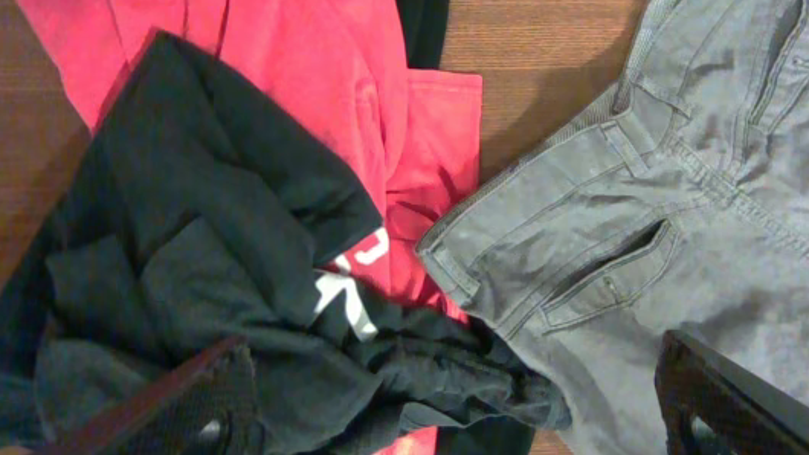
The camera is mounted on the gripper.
Operator: For alignment with the grey cloth at pixel (724, 212), would you move the gripper left or right?
Robot: right
Operator: Forward distance along the gripper's pointing direction, fingertips to the grey cloth at pixel (724, 212)?
Robot: 25.8 centimeters
